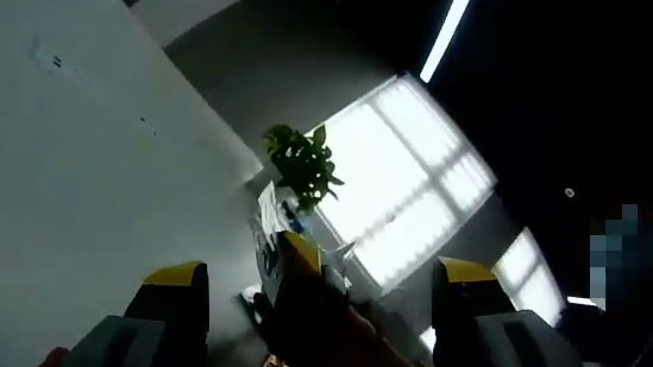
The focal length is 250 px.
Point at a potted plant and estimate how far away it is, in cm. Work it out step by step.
Pixel: (300, 158)
Opposite edges: (292, 128), (317, 203)
Size in the image = √((317 − 292)² + (203 − 128)²) = 79 px
Actual size ≈ 31.3 cm
Distance = focal length × actual size ÷ size in the image = 250 × 31.3 ÷ 79 = 99.1 cm
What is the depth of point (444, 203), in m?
2.316
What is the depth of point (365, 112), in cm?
265.3
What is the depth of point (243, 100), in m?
2.593
